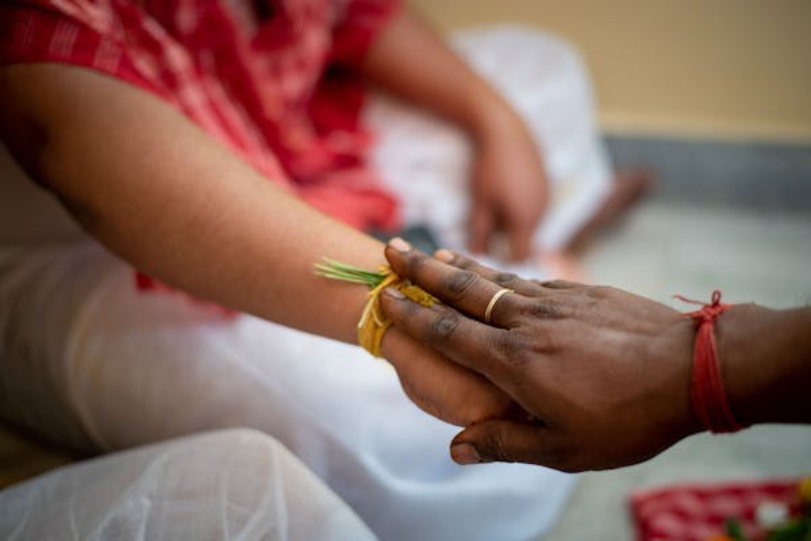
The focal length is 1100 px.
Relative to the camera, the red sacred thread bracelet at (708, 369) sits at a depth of 51.6cm.
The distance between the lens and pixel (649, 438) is 53.2cm.
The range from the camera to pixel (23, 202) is 74.0cm.
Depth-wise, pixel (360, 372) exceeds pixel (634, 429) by 14.4cm.
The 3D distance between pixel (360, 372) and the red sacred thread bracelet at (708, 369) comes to 23.3cm.
